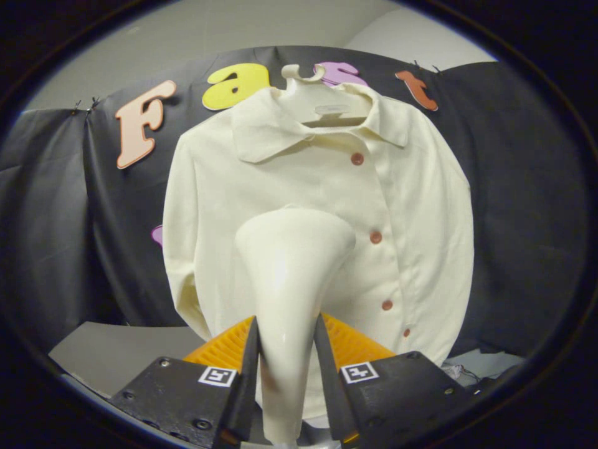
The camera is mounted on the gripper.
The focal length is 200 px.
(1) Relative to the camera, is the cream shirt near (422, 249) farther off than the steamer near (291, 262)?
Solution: yes
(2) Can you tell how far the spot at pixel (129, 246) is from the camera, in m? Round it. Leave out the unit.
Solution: 0.47
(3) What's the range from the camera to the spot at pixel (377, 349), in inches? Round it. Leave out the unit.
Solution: 3
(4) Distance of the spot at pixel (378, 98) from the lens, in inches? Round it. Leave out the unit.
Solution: 9
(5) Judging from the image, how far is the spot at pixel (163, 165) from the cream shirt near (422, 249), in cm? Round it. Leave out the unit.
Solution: 64
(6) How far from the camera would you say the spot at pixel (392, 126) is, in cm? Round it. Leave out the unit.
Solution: 22
